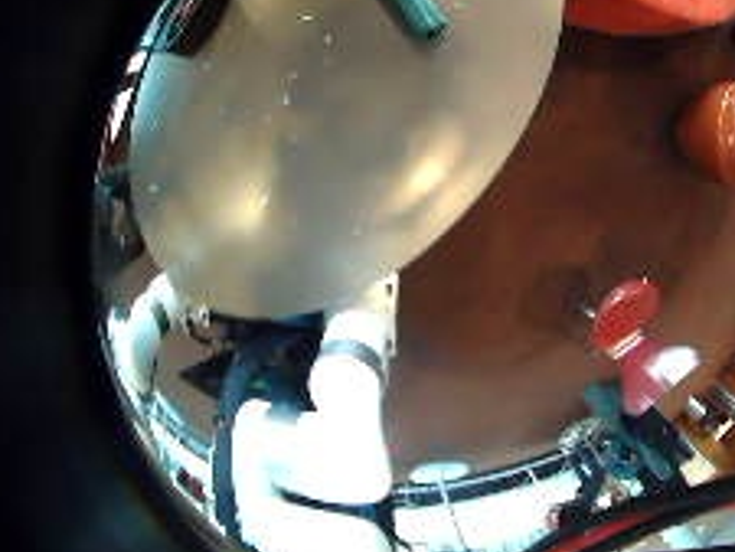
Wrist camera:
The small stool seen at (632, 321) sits 28.3 inches from the camera.
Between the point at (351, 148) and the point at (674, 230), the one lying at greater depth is the point at (674, 230).
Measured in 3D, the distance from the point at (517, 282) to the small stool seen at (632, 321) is 26.5 inches.
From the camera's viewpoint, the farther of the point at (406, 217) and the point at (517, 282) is the point at (517, 282).
